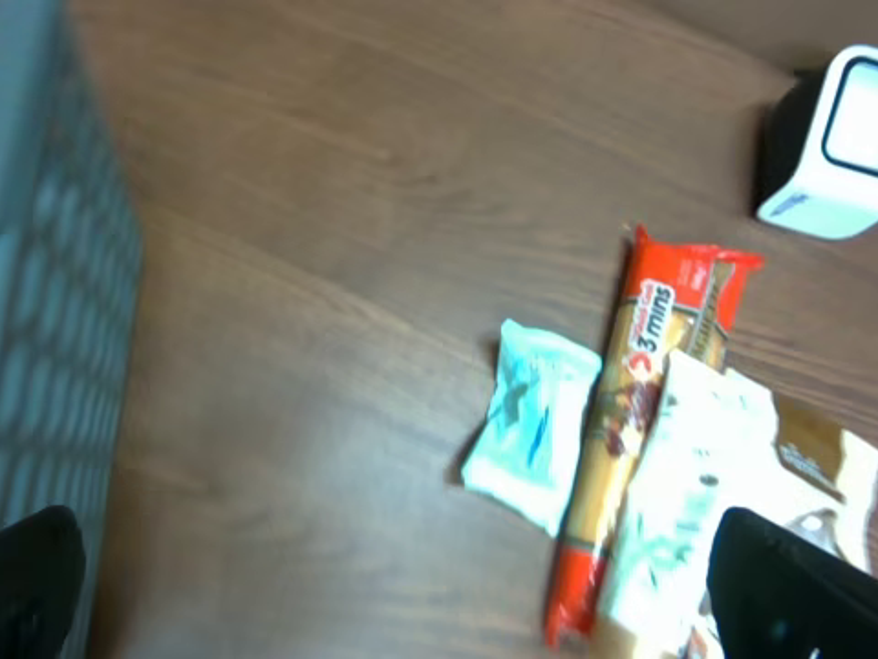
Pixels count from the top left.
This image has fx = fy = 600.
> Is the snack bag seen at (686, 277) positioned less than 30cm from the arm's fingertips?
nope
